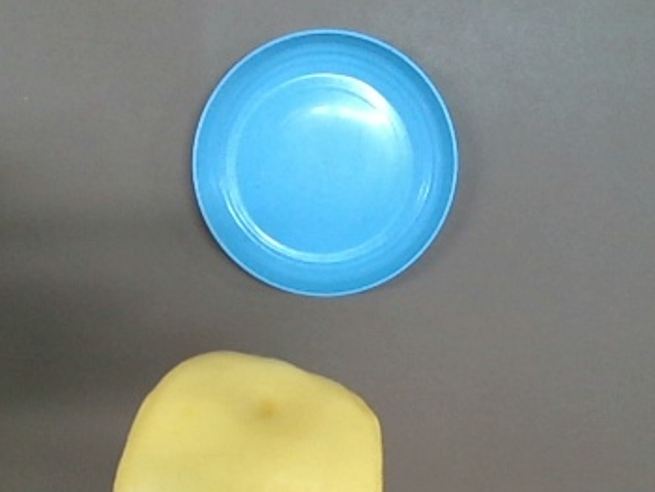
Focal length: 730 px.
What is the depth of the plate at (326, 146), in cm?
54.5
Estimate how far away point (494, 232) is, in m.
0.568
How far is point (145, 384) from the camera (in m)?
0.603
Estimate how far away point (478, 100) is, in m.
0.548
